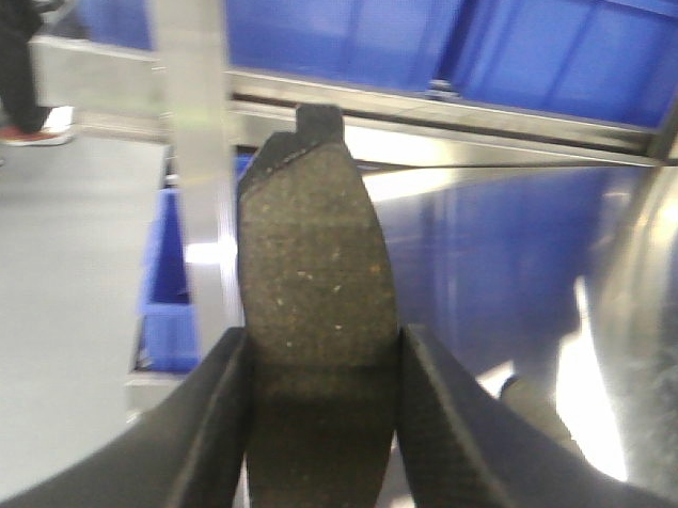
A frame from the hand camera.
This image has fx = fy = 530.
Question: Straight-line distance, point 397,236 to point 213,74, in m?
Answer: Around 0.248 m

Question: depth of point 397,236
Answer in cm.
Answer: Around 52.3 cm

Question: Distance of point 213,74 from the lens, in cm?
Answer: Around 52.1 cm

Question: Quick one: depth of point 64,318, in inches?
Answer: Around 57.9 in

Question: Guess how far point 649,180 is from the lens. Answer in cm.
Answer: Around 65.7 cm

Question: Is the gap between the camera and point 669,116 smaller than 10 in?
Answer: No

